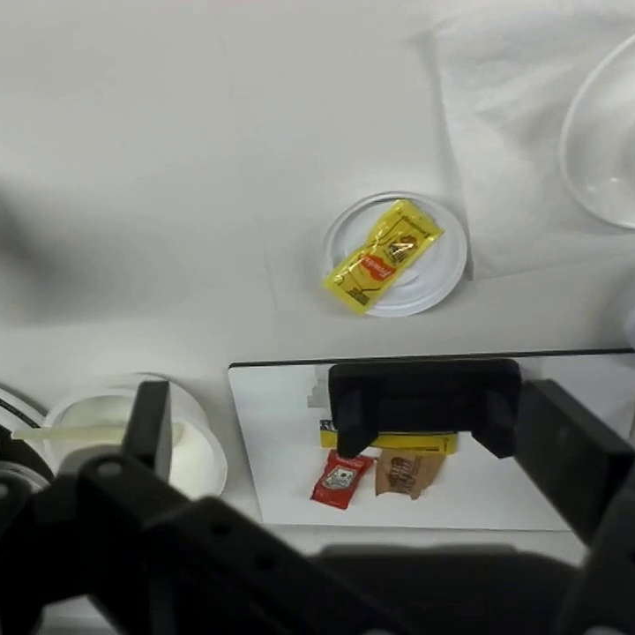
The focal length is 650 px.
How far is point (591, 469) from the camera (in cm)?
12.9
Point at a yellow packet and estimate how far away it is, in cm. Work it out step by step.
Location: (403, 235)
Edges: (340, 299), (423, 212)
Apparent size = √((423 − 340)² + (299 − 212)²) = 120 px
True size ≈ 7.8 cm
Distance = focal length × true size / apparent size = 650 × 7.8 / 120 = 42.2 cm
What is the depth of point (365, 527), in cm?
61.3
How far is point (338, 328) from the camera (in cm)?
48.1
